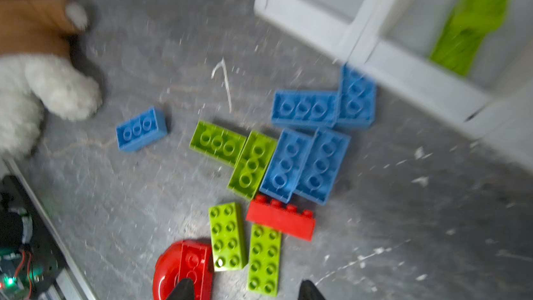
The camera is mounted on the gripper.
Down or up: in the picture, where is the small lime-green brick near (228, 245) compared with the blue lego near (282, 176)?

down

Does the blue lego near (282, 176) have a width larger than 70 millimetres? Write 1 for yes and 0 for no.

0

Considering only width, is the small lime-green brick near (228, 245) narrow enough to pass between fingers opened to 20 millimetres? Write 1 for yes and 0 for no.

0

